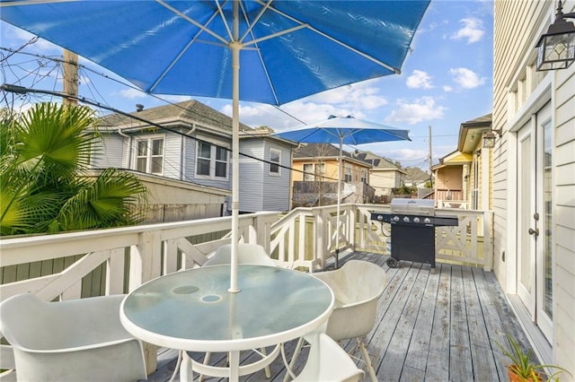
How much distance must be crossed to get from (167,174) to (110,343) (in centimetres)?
982

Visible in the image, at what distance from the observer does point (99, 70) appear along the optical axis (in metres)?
6.33

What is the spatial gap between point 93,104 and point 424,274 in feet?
21.3

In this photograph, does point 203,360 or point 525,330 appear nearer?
point 203,360

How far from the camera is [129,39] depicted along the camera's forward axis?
205cm

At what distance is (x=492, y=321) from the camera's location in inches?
119

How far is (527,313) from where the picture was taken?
3047 mm

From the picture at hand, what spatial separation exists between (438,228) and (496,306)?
2.23 m

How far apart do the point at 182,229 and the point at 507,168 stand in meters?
4.23

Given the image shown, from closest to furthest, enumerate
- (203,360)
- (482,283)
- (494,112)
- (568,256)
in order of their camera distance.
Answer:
(568,256) < (203,360) < (482,283) < (494,112)

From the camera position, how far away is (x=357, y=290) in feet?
7.39

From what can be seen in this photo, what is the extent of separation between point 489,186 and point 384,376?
5.52 metres

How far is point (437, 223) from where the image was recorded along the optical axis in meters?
4.54

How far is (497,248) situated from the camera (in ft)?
14.9

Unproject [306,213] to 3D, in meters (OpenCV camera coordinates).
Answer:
(0.33, 0.39, 4.86)

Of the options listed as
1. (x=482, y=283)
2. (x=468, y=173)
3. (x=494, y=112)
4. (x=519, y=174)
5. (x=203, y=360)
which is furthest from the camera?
(x=468, y=173)

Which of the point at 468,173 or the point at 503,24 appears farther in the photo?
the point at 468,173

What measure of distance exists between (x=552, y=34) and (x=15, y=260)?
128 inches

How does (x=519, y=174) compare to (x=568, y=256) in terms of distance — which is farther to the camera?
(x=519, y=174)

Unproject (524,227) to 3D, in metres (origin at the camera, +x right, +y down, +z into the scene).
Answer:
(2.87, 0.44, 3.43)

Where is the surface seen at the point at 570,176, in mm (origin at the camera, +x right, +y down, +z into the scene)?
(1887, -99, 1886)

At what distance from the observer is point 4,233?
2277 millimetres

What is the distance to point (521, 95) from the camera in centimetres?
347
